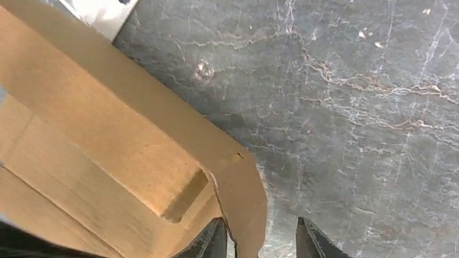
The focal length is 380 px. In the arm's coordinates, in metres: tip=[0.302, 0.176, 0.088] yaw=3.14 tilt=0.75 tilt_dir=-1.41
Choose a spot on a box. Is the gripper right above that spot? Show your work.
Box: pixel (115, 171)
Where the gripper would land: (279, 192)
Error right in the image ≈ -0.050 m
Error up in the image ≈ 0.024 m
Image right, in the arm's axes = (cos(yaw), sin(yaw)) = (cos(3.14), sin(3.14)) = (-1.000, 0.002)
Image up, in the arm's axes = (-sin(yaw), cos(yaw)) = (-0.002, -1.000)
Move = error right * image right + error up * image up = -0.050 * (-1.000, 0.002) + 0.024 * (-0.002, -1.000) = (0.050, -0.024) m
Target = tip + move = (0.302, 0.176) + (0.050, -0.024) = (0.352, 0.152) m
Length of the move = sqrt(0.050^2 + (-0.024)^2) = 0.055 m
Lined up (within 0.02 m)? 0.055 >= 0.02, so no
